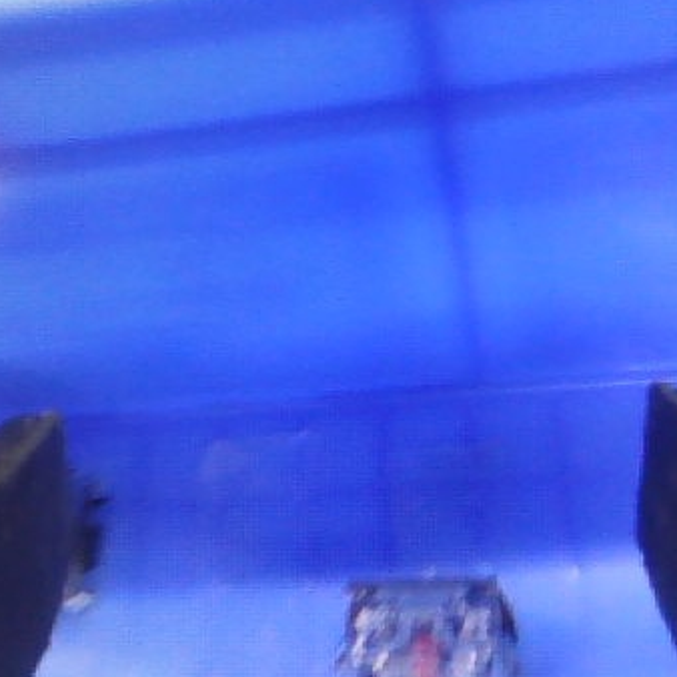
In the wrist camera frame, the gripper points at the blue crate at (x=343, y=193) by going up.
Along the tool axis, the blue crate at (x=343, y=193) sits beyond the tool tip by 0.06 m.
